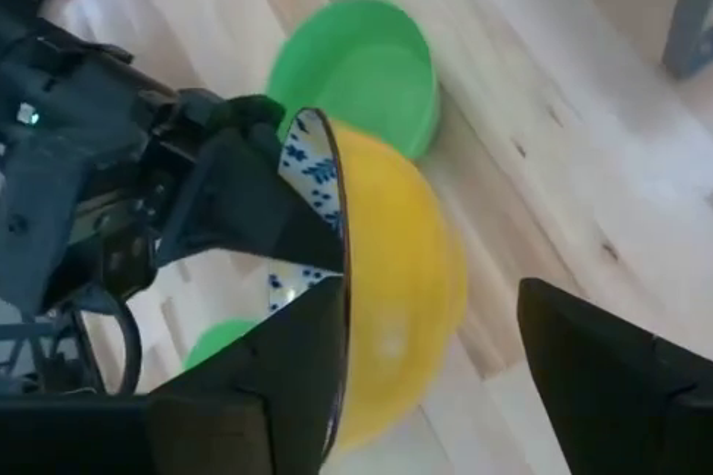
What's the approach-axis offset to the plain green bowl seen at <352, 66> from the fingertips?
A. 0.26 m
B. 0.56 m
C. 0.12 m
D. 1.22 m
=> A
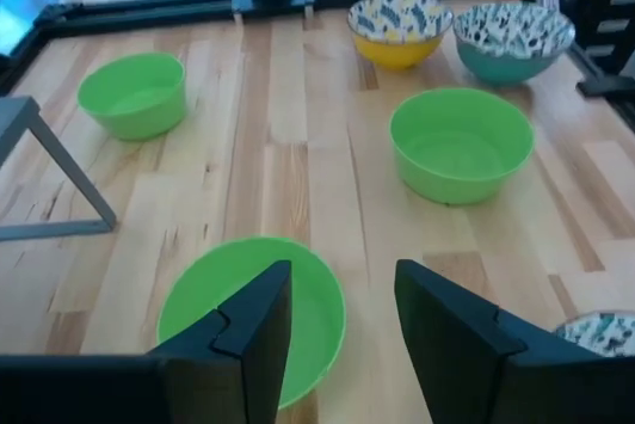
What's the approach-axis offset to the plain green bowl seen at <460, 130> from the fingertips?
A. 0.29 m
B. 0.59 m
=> A
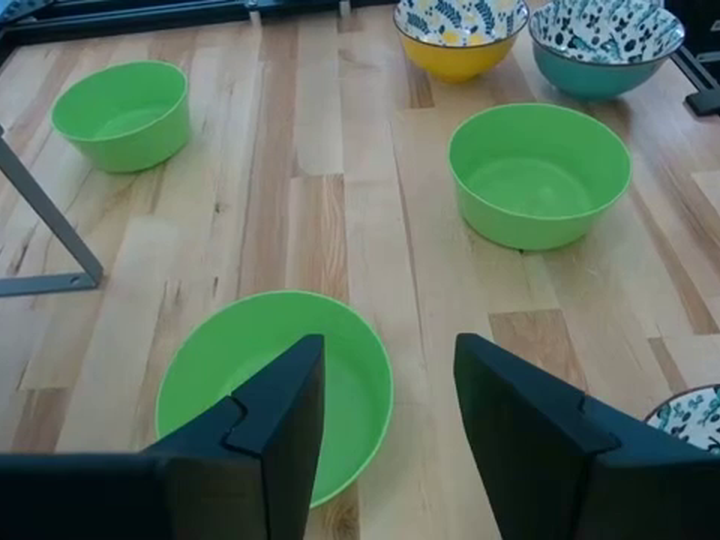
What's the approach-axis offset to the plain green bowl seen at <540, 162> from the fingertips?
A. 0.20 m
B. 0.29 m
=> B
